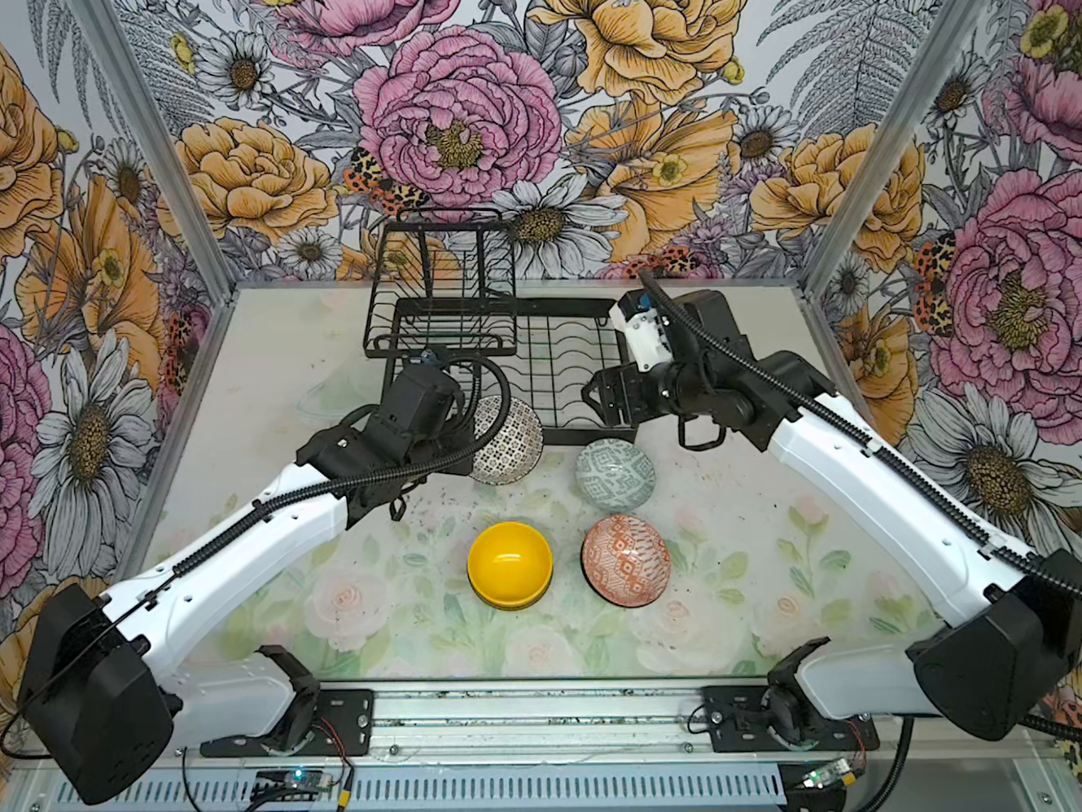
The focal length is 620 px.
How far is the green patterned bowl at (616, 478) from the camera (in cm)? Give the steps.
Real span ≈ 12.2 cm
Endpoints: (588, 506), (644, 449)
Span in pixels = sqrt((644 - 588)^2 + (506 - 449)^2) = 80 px
Depth = focal length * real span / span in pixels = 620 * 12.2 / 80 = 94.5 cm
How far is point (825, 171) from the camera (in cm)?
108.7
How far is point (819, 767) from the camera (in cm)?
73.3
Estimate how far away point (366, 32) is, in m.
0.907
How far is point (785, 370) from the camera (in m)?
0.544
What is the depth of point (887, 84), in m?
0.963
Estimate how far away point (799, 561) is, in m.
0.887
